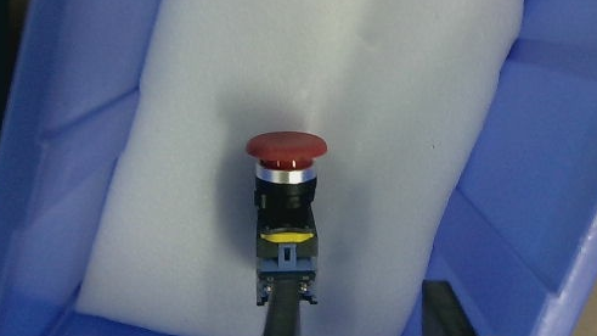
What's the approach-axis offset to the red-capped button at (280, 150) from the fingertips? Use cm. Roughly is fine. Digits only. 11
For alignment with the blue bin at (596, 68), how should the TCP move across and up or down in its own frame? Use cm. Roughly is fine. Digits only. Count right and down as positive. (10, -7)
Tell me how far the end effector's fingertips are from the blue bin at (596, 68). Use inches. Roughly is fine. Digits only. 6
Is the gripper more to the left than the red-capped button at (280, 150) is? No.
